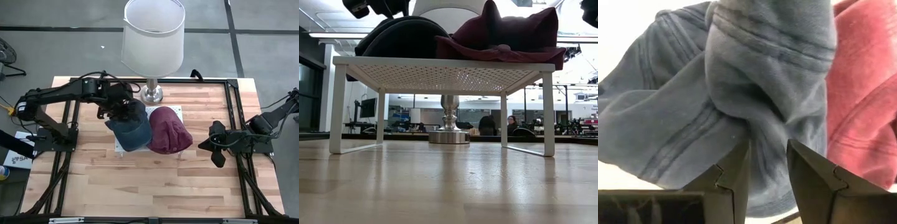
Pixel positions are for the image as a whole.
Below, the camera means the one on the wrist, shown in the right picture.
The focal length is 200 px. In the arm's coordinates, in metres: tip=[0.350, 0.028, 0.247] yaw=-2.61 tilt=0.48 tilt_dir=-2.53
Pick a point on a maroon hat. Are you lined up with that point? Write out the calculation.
Maroon hat: at (872, 112)
Spot straight below the gripper: (685, 84)
Gap right in the image ≈ 0.139 m
Gap up in the image ≈ -0.008 m
Image right, in the arm's axes = (cos(yaw), sin(yaw)) = (cos(-2.61), sin(-2.61)) = (-0.862, -0.507)
Image up, in the arm's axes = (-sin(yaw), cos(yaw)) = (0.507, -0.862)
Move = gap right × image right + gap up × image up = 0.139 × (-0.862, -0.507) + (-0.008) × (0.507, -0.862) = (-0.124, -0.064) m
New position = tip + move = (0.350, 0.028) + (-0.124, -0.064) = (0.226, -0.036) m
Length of the move = √((-0.124)² + (-0.064)²) = 0.140 m
Lined up (within 0.02 m)? 0.140 ≥ 0.02, so no
